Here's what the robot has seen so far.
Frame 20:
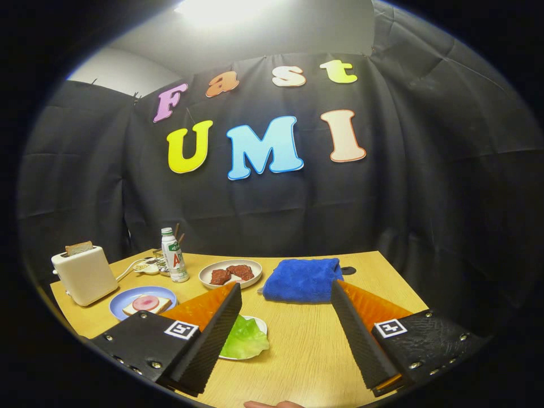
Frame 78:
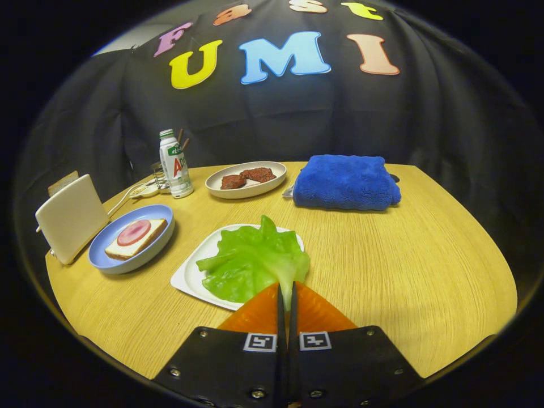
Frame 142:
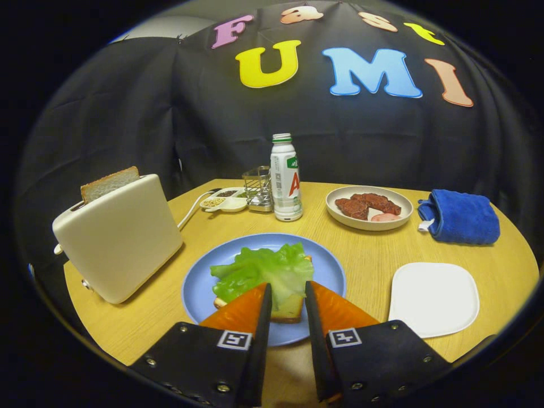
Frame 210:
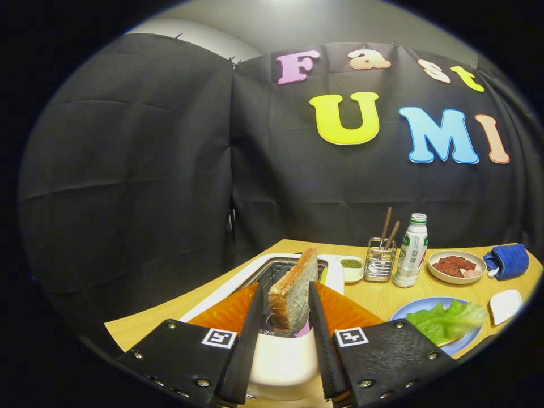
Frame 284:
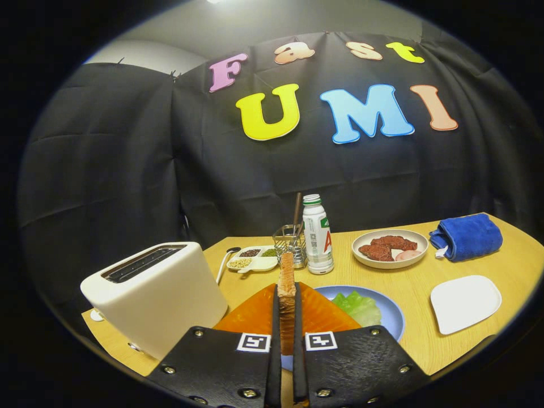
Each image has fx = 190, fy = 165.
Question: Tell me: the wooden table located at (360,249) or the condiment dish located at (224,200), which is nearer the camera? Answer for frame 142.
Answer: the wooden table

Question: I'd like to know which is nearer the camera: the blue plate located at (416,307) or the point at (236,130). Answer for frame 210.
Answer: the blue plate located at (416,307)

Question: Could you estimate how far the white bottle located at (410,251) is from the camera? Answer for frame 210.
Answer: approx. 31.5cm

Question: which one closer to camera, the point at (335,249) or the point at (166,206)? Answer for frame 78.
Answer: the point at (335,249)

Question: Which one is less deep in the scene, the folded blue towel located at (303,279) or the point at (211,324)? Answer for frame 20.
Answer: the point at (211,324)

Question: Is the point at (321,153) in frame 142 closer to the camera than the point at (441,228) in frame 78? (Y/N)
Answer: N

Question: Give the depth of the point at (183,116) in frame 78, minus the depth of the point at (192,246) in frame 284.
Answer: 46.2cm

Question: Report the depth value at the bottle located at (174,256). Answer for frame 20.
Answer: approx. 51.2cm

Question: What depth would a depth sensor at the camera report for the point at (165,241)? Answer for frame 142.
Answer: approx. 28.4cm

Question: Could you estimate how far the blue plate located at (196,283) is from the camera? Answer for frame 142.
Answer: approx. 20.5cm

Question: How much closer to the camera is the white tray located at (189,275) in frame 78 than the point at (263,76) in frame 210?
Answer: 66.1cm

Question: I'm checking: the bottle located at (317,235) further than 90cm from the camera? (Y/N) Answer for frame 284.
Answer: N

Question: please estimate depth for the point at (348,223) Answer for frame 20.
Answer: approx. 74.7cm

